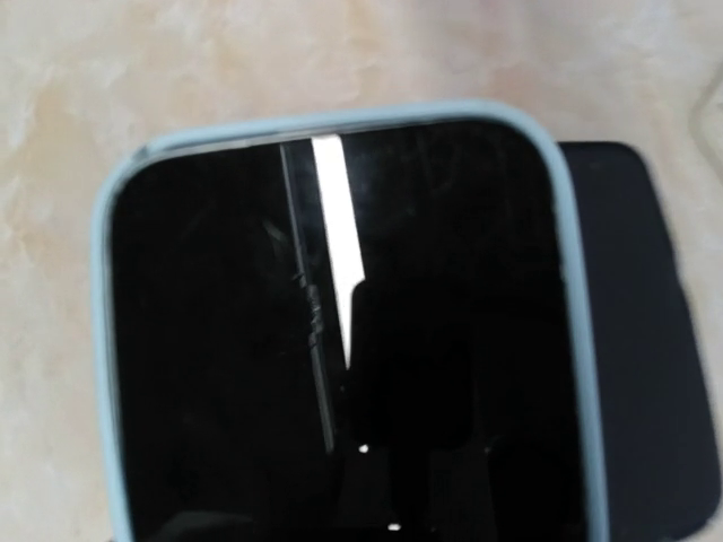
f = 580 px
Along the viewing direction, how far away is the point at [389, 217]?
3.3 inches
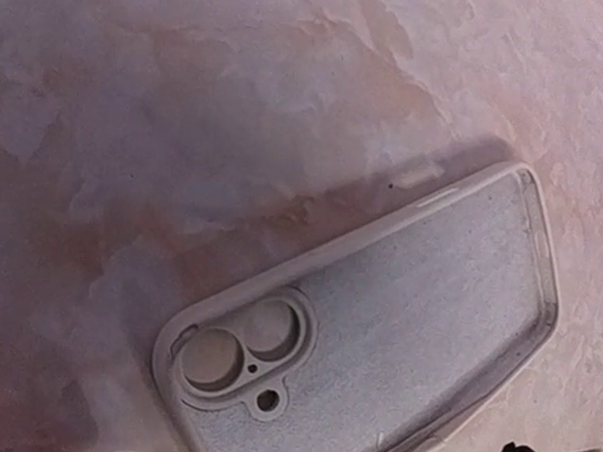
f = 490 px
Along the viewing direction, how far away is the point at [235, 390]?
4.8 inches
